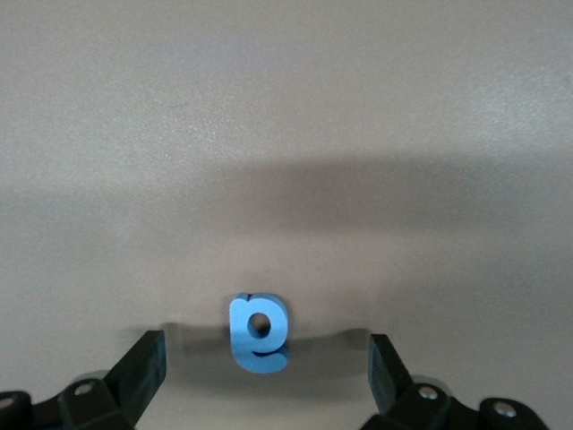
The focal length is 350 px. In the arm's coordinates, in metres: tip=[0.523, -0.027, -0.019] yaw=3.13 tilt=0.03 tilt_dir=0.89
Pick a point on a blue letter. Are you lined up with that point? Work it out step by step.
Blue letter: at (260, 351)
Spot straight below the gripper: (267, 350)
Error right in the image ~ -0.001 m
Error up in the image ~ 0.009 m
Image right, in the arm's axes = (cos(yaw), sin(yaw)) = (cos(3.13), sin(3.13)) = (-1.000, 0.012)
Image up, in the arm's axes = (-sin(yaw), cos(yaw)) = (-0.012, -1.000)
Move = error right * image right + error up * image up = -0.001 * (-1.000, 0.012) + 0.009 * (-0.012, -1.000) = (0.001, -0.009) m
Target = tip + move = (0.523, -0.027) + (0.001, -0.009) = (0.524, -0.036) m
Distance to move = sqrt(0.001**2 + (-0.009)**2) = 0.009 m
Lined up (within 0.02 m)? 0.009 < 0.02, so yes
